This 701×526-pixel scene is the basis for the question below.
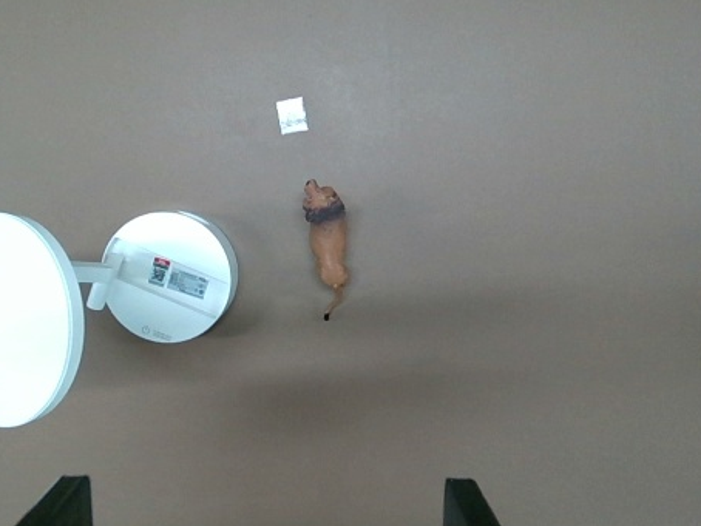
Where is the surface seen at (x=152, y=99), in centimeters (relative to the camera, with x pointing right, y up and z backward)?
(-18.0, 14.8, -53.0)

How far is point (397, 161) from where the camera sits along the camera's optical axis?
1.780 ft

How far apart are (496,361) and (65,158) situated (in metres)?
0.44

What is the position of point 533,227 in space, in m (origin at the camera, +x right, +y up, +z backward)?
(0.164, 0.032, -0.553)

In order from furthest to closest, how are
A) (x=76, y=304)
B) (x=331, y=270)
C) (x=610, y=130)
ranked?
(x=610, y=130) → (x=331, y=270) → (x=76, y=304)

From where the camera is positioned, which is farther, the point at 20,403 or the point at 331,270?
the point at 331,270

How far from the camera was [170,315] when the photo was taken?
0.52 m

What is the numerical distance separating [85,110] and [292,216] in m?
0.21

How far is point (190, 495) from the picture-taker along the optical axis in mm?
577

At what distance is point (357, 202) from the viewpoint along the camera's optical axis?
1.792 ft

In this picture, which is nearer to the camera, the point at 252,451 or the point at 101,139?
the point at 101,139

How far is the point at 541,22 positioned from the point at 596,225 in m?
0.19

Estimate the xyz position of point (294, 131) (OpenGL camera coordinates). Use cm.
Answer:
(-5.1, 11.8, -53.7)

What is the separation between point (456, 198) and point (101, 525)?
0.47 metres

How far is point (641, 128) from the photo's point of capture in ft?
1.78

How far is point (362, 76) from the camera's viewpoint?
533 mm

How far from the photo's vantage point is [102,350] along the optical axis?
55.8 centimetres

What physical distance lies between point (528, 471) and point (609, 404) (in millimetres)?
98

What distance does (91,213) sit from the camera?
541mm

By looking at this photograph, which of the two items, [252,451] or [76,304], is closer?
[76,304]

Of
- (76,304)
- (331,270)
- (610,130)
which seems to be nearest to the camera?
(76,304)

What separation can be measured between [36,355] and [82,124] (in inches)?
11.91

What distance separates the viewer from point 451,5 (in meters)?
0.53
